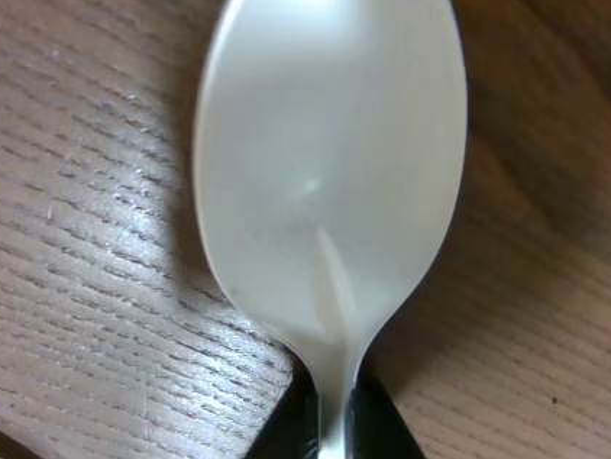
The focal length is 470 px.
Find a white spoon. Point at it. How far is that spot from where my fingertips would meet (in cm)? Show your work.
Where the fingertips would meet: pixel (325, 402), depth ≈ 9.5 cm
White spoon: pixel (330, 132), depth ≈ 7.2 cm
Forward = object depth − fingertip depth = 7.2 − 9.5 = -2.3 cm
Right of the fingertips ≈ 0.1 cm
Down from the fingertips ≈ -4.9 cm
Distance = √(forward² + right² + down²) = √((-2.3)² + 0.1² + (-4.9)²) = 5.4 cm
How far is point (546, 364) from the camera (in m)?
0.10
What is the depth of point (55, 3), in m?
0.06
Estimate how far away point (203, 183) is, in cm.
7.4
